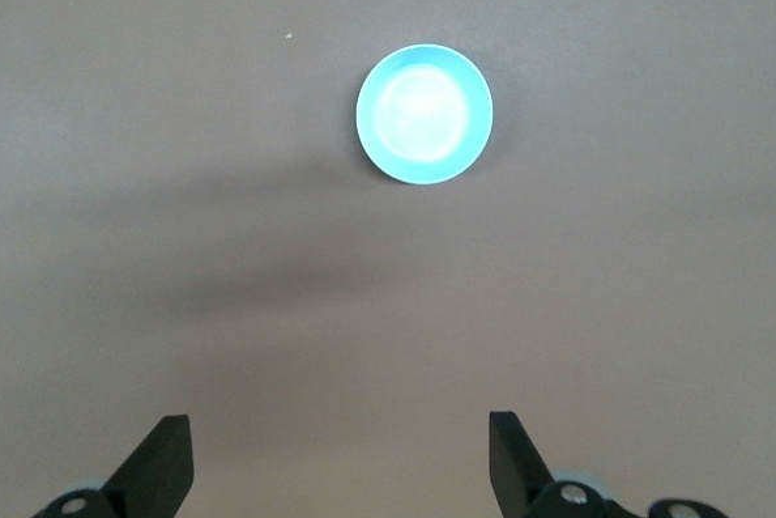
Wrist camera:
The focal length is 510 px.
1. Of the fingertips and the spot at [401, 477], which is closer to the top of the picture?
The fingertips.
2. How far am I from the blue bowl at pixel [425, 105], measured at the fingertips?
About 36.9 cm.
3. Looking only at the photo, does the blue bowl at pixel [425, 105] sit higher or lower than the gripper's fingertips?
Higher.
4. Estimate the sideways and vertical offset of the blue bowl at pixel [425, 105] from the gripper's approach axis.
Right 6.2 cm; up 14.7 cm.
